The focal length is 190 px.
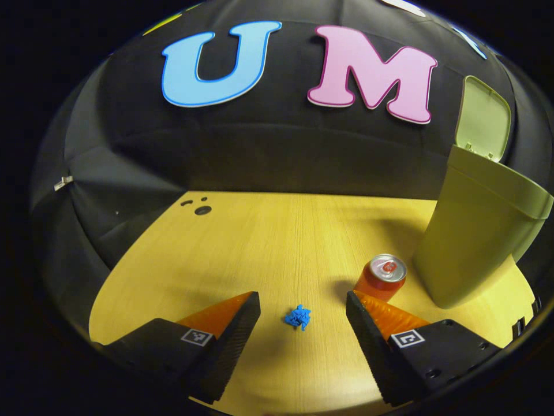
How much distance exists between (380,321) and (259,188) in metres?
0.543

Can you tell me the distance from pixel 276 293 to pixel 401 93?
23.82 inches

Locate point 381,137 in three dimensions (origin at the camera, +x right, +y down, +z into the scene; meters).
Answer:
(0.281, -0.229, 0.420)

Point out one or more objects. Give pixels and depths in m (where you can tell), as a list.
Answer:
- small blue crumpled paper (298, 316): 0.228 m
- red pop can (381, 278): 0.183 m
- pale green bin (477, 231)
- desk (255, 242): 0.406 m

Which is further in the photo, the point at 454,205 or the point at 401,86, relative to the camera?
the point at 401,86

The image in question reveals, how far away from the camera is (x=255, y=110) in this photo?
412mm

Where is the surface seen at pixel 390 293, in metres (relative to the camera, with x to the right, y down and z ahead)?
(0.143, 0.126, 0.181)

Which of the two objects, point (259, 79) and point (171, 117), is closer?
point (259, 79)

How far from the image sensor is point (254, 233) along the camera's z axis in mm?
435

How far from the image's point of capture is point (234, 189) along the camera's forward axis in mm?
602

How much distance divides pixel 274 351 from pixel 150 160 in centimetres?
67.4

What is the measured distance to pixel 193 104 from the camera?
0.389m

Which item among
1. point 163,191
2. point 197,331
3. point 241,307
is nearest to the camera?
point 197,331

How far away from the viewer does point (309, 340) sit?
20.0cm

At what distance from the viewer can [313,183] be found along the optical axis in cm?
55.8

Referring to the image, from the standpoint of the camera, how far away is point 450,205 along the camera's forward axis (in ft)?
0.681

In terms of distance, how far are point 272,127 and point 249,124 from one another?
2.51 inches

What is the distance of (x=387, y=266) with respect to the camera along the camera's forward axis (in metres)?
0.195
